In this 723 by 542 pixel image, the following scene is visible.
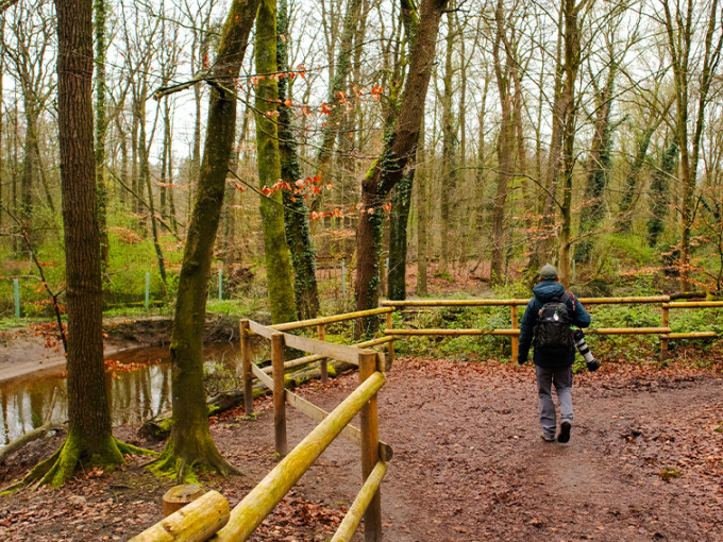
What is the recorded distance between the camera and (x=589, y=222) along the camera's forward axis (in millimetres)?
19869

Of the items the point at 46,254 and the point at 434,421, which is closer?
the point at 434,421

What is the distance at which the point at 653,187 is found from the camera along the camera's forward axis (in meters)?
24.1

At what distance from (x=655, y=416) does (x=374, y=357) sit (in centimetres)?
514

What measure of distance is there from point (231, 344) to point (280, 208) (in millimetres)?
9063

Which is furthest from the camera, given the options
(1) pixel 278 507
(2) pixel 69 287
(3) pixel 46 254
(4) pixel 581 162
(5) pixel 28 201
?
(5) pixel 28 201

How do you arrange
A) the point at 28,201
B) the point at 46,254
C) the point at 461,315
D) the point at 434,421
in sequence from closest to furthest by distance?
the point at 434,421, the point at 461,315, the point at 46,254, the point at 28,201

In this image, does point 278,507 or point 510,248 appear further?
point 510,248

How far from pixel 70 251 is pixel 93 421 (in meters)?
1.79

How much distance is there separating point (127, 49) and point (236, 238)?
348 inches

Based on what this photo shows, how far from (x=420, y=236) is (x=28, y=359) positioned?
1331 centimetres

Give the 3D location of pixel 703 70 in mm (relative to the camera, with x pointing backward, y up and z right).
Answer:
(-13332, 5064, 8649)

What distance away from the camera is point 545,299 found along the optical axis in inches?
243

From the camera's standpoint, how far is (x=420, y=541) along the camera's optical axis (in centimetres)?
411

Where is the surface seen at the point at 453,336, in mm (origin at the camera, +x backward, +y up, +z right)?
(-10818, -1330, 1877)

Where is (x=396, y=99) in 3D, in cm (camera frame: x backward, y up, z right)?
(-1238, 395, 81)

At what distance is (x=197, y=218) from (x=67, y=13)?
2587mm

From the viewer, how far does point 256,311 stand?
20.0 metres

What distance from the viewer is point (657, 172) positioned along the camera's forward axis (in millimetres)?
20772

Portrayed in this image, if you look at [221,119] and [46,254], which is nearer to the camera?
[221,119]

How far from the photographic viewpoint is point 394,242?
14.3 meters

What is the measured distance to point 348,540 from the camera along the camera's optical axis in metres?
2.83

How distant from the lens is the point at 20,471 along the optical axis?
686 centimetres
